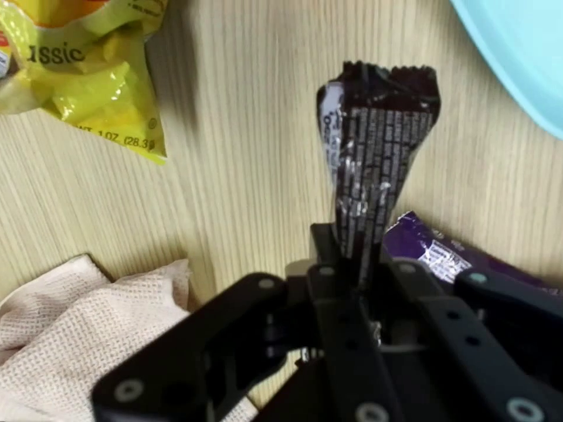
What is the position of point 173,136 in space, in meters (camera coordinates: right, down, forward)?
(-0.071, -0.049, 0.280)

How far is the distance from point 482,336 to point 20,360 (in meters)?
0.330

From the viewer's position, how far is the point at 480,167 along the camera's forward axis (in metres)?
0.264

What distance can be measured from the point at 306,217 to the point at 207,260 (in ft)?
0.278

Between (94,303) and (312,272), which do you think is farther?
(94,303)

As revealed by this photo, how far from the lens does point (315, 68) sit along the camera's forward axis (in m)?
0.249

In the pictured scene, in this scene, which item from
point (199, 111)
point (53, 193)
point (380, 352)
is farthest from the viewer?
point (53, 193)

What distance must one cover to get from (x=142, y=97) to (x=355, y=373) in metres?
0.188

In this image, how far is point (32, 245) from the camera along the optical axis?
0.338 meters

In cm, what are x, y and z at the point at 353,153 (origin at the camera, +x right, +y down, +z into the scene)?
(2.0, -1.7, 12.4)

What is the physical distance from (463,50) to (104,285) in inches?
11.95

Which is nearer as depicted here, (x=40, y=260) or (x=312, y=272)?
(x=312, y=272)

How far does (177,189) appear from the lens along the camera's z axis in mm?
298

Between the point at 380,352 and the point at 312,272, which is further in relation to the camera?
the point at 312,272

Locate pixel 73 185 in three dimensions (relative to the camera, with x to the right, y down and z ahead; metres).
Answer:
(-0.152, -0.019, 0.307)

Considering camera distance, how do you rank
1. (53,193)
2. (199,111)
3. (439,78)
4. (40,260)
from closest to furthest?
(439,78) → (199,111) → (53,193) → (40,260)

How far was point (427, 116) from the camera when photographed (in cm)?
12.3

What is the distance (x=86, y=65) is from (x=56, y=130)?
110 millimetres

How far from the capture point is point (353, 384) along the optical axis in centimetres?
7.8

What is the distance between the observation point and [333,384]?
7.7 cm

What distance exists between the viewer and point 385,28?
236 mm

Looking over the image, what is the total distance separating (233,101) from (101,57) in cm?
8.5

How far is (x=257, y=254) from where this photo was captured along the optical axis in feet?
1.036
